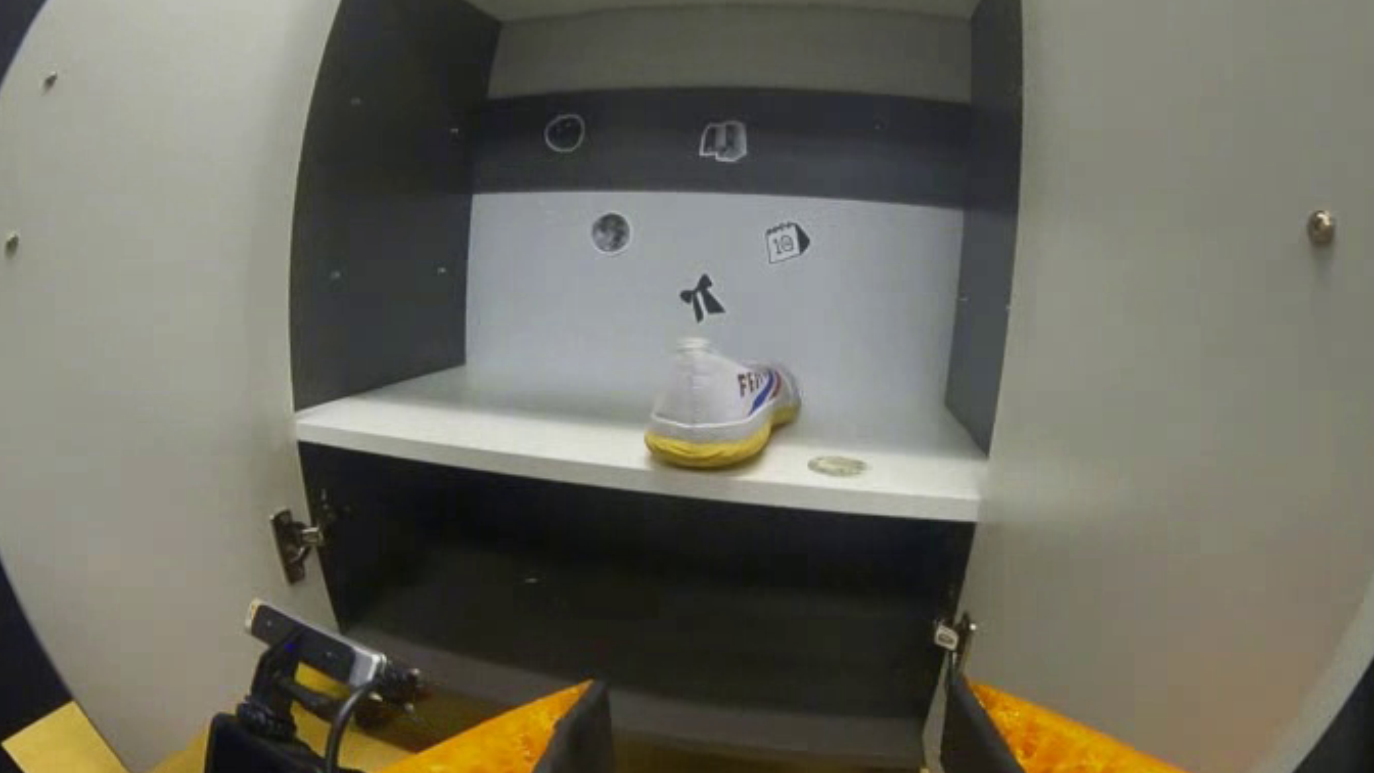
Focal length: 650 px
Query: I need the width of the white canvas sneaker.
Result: Probably around 6.4 cm.
